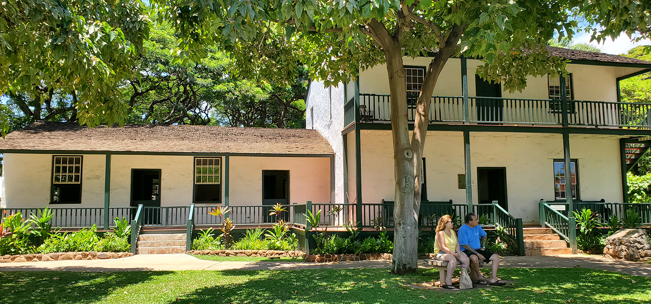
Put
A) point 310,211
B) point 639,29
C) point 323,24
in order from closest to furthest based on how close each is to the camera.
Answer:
point 323,24, point 639,29, point 310,211

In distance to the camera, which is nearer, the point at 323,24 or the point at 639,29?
the point at 323,24

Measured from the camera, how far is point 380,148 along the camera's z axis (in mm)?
15742

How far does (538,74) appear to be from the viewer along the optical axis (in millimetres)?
10453

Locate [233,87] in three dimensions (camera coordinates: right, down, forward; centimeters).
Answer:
(-520, -362, 2578)

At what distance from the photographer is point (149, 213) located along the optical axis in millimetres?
15133

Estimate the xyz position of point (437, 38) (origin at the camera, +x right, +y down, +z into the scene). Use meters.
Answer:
(2.41, -2.45, 9.78)

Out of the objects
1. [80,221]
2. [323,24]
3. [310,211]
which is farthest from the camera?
[80,221]

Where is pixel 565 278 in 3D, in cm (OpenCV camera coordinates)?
(467, 246, 886)

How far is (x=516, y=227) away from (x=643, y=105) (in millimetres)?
6935

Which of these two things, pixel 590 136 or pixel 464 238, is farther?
pixel 590 136

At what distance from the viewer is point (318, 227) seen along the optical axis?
43.7 feet

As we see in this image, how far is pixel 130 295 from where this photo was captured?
776 cm

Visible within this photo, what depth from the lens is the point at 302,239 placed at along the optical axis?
13.4 metres

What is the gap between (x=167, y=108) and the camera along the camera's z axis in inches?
1144

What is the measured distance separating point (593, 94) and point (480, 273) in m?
12.0

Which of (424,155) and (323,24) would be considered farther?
(424,155)

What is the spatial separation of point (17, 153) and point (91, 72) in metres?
11.9

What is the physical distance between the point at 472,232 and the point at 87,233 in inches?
442

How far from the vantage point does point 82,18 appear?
19.5ft

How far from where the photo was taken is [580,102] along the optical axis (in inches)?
583

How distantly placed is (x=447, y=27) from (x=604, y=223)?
8.31 meters

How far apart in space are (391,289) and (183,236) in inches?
350
